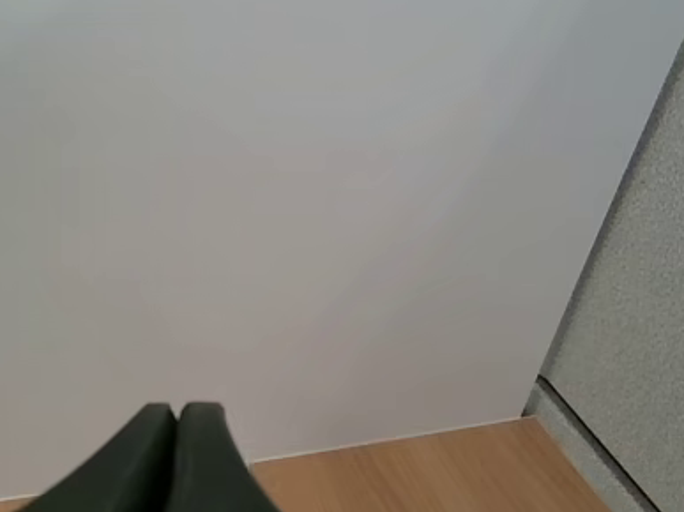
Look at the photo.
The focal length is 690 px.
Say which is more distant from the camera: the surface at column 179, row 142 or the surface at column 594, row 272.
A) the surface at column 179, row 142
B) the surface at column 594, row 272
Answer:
B)
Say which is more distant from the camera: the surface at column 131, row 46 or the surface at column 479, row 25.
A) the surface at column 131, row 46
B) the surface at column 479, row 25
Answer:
B)
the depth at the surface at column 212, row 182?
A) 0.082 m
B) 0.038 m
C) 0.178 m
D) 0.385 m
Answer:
D)
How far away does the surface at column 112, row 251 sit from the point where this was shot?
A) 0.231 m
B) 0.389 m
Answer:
B)
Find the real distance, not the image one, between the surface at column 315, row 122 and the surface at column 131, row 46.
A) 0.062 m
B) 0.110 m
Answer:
B)
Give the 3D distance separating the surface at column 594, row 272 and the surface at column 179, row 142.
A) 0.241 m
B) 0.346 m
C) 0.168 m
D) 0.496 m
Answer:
B)
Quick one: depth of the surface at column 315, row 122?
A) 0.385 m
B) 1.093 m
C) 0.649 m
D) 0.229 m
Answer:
A)
